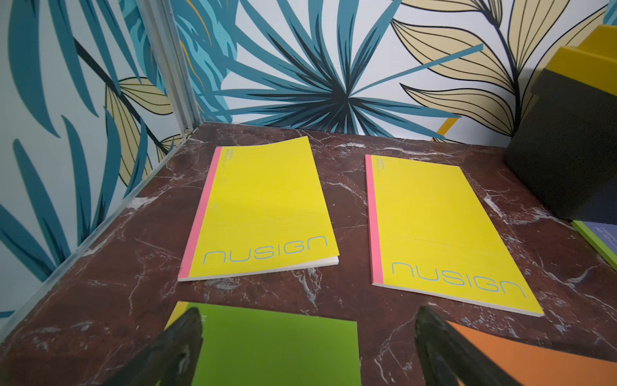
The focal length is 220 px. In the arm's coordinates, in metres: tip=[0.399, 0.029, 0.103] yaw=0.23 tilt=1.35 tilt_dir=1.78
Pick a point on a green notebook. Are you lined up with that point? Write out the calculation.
Green notebook: at (260, 347)
Spot straight below the gripper: (297, 372)
Gap right in the image ≈ -0.028 m
Gap up in the image ≈ 0.014 m
Image right, in the arm's axes = (cos(yaw), sin(yaw)) = (cos(0.23), sin(0.23)) = (0.974, 0.228)
Image up, in the arm's axes = (-sin(yaw), cos(yaw)) = (-0.228, 0.974)
Move = gap right * image right + gap up * image up = -0.028 * (0.974, 0.228) + 0.014 * (-0.228, 0.974) = (-0.030, 0.007) m
Goal = tip + move = (0.399, 0.029) + (-0.030, 0.007) = (0.369, 0.036) m
Length of the move = sqrt((-0.030)^2 + 0.007^2) = 0.031 m
Lined up (within 0.02 m)? 0.031 >= 0.02, so no
